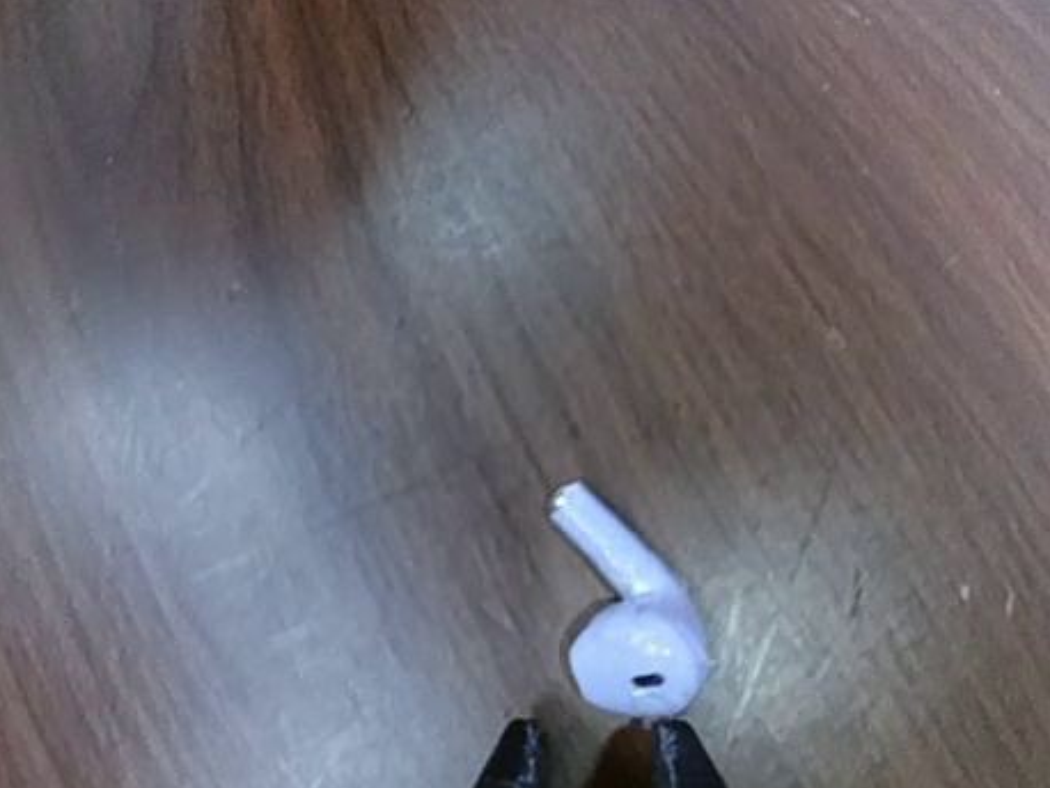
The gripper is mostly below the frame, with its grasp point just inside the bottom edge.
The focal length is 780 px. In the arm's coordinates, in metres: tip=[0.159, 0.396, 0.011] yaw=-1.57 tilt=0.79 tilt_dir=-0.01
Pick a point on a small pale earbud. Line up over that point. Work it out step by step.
Small pale earbud: pixel (640, 658)
Where the gripper would land: (601, 756)
Error right in the picture ≈ 0.006 m
Error up in the picture ≈ 0.013 m
Picture right, in the arm's axes = (cos(yaw), sin(yaw)) = (cos(-1.57), sin(-1.57)) = (0.001, -1.000)
Picture up, in the arm's axes = (-sin(yaw), cos(yaw)) = (1.000, 0.001)
Move = error right × picture right + error up × picture up = 0.006 × (0.001, -1.000) + 0.013 × (1.000, 0.001) = (0.013, -0.006) m
New position = tip + move = (0.159, 0.396) + (0.013, -0.006) = (0.172, 0.390) m
Distance to move = √(0.013² + (-0.006)²) = 0.014 m
Lined up before moving (within 0.02 m)? 0.014 < 0.02, so yes
